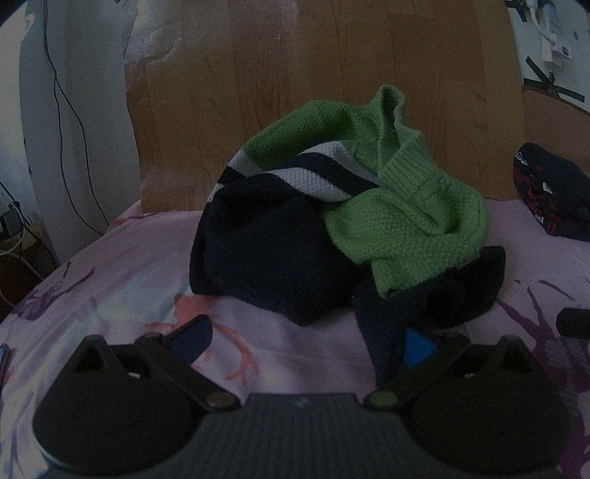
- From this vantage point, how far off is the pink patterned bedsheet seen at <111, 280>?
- 270 mm
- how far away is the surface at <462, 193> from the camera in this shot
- 172 mm
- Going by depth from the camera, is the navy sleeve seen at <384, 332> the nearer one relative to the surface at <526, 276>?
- Yes
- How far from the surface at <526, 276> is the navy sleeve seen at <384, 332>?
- 214 mm
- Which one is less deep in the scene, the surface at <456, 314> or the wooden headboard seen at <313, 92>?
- The surface at <456, 314>
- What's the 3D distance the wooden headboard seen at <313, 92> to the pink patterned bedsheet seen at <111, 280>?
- 419 mm
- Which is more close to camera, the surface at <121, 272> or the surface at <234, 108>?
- The surface at <121, 272>
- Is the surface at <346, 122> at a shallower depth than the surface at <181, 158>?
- Yes
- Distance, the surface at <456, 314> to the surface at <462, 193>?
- 88 mm
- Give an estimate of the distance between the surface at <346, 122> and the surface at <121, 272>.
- 319 mm
